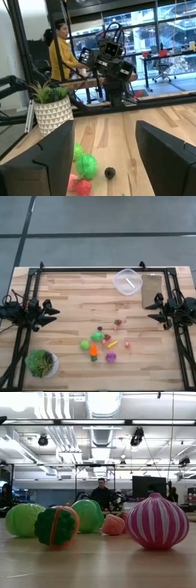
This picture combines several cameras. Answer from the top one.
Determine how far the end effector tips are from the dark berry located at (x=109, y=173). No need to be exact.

From the fingertips, the distance to the dark berry located at (x=109, y=173) comes to 30 centimetres.

